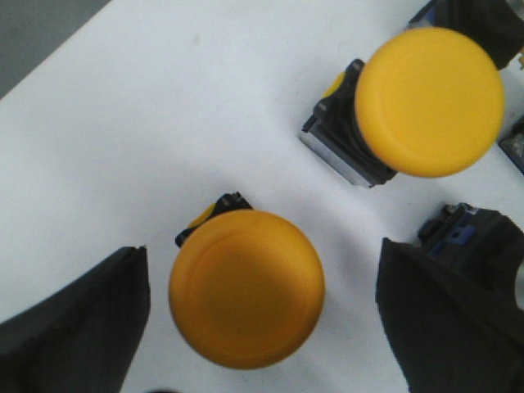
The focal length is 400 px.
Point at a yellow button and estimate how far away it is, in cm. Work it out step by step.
Position in the image: (246, 288)
Edge pixels: (187, 343), (300, 230)
Apparent span = √((300 - 187)² + (343 - 230)²) = 160 px
Real span ≈ 3.8 cm
Distance = focal length × real span / apparent span = 400 × 3.8 / 160 = 9.5 cm
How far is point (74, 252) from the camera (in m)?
0.167
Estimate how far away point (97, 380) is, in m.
0.082
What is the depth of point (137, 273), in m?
0.103
